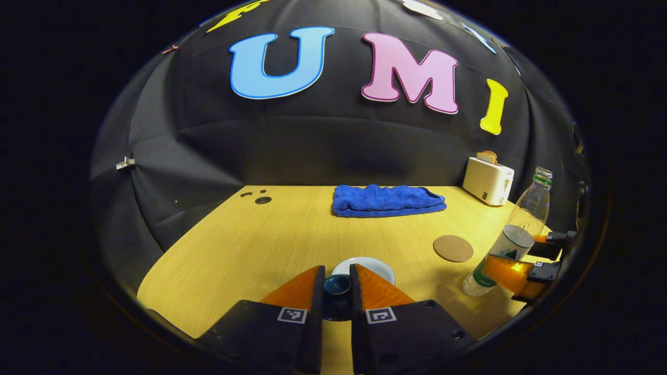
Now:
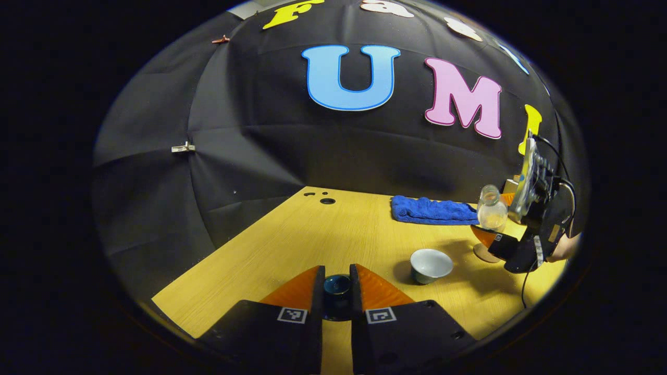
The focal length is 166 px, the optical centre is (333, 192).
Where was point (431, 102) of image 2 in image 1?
[369, 78]
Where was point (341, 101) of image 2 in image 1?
[264, 89]
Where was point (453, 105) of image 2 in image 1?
[396, 79]
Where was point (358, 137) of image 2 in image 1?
[287, 125]
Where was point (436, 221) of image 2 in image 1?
[385, 212]
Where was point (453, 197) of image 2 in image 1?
[408, 181]
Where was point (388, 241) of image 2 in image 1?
[325, 243]
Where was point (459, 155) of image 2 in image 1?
[409, 134]
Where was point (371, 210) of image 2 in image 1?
[308, 206]
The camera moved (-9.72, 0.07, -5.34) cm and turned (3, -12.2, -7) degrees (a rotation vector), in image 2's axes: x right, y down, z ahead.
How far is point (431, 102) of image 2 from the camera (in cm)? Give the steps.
In image 1: (369, 78)
Lens distortion: too large to triangulate
Depth by eye ≈ 40.2 cm
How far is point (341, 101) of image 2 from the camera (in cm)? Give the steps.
In image 1: (264, 89)
Lens distortion: too large to triangulate
Depth by eye ≈ 46.2 cm
